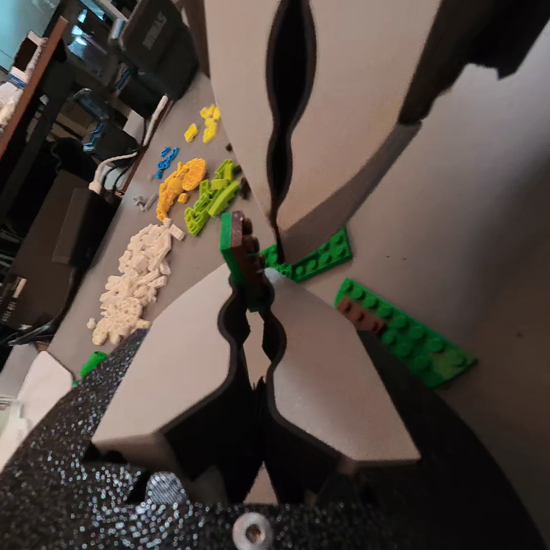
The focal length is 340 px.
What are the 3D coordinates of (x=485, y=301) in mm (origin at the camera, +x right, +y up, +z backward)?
(75, -10, -128)

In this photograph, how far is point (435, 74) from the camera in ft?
0.228

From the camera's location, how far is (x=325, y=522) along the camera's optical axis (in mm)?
49

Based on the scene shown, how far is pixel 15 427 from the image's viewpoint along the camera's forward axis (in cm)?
36.7

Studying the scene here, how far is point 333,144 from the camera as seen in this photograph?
0.086 meters

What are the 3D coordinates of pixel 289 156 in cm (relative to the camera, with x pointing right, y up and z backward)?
(0.3, 3.1, -9.5)

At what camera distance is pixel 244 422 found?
0.162 meters

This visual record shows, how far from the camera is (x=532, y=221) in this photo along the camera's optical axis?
130mm

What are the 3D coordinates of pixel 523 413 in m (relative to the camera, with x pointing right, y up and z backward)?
(0.075, -0.043, -0.108)

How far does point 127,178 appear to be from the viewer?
1.563 feet

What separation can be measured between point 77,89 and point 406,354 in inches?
84.28

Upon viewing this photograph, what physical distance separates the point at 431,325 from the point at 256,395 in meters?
0.090

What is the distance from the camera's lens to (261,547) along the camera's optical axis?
48 millimetres

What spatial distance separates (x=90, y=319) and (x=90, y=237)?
0.428ft

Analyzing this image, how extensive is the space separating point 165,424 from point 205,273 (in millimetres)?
193

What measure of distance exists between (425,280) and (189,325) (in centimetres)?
10.1

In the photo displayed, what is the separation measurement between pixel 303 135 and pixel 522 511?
87 millimetres

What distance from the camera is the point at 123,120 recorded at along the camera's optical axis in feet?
6.092
